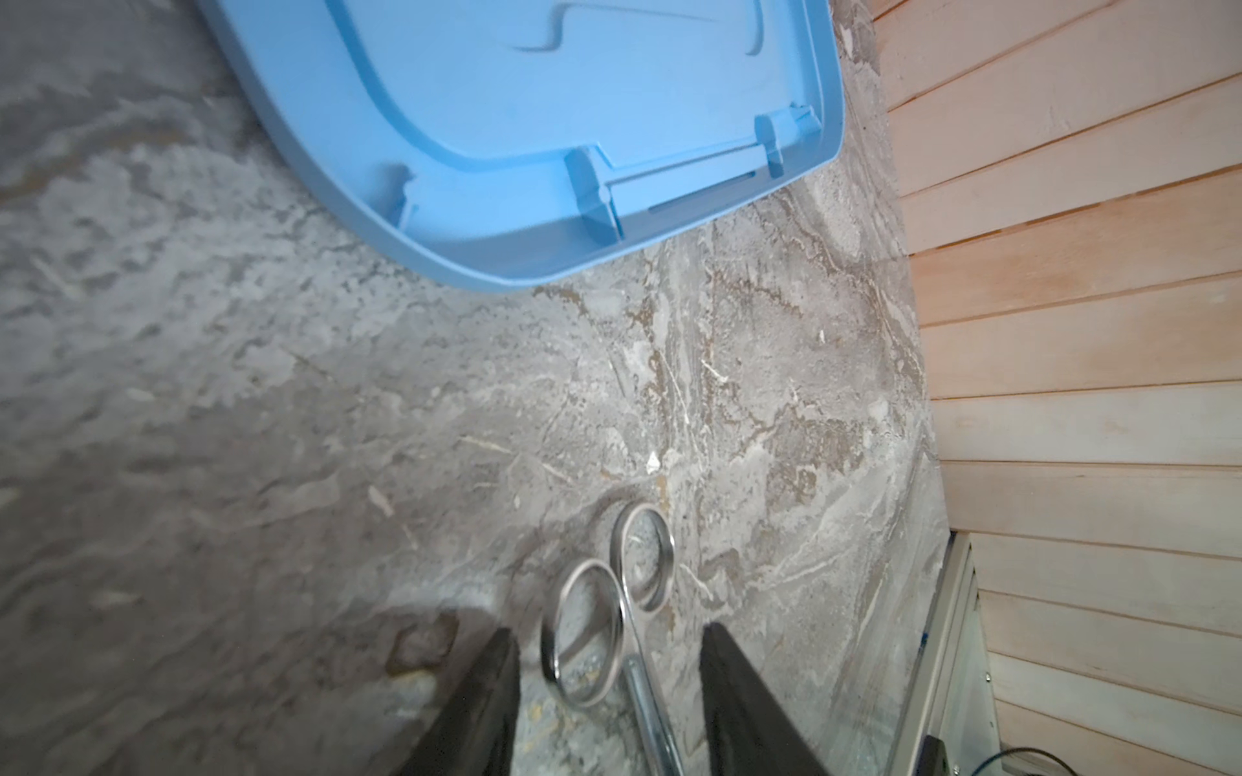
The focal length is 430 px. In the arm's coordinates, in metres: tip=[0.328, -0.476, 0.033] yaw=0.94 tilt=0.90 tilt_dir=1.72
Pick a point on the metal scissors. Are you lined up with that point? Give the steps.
Metal scissors: pixel (627, 661)
Spot straight below the gripper: (560, 630)
Gap right in the image ≈ 0.024 m
Gap up in the image ≈ -0.015 m
Image right, in the arm's axes = (cos(yaw), sin(yaw)) = (cos(0.94), sin(0.94)) = (0.590, 0.808)
Image up, in the arm's axes = (-sin(yaw), cos(yaw)) = (-0.808, 0.590)
Move = gap right · image right + gap up · image up = 0.024 · (0.590, 0.808) + (-0.015) · (-0.808, 0.590) = (0.026, 0.011) m
Goal = tip + move = (0.328, -0.476) + (0.026, 0.011) = (0.354, -0.465) m
Length of the move = √(0.026² + 0.011²) = 0.028 m
Lined up (within 0.02 m)? 0.028 ≥ 0.02, so no
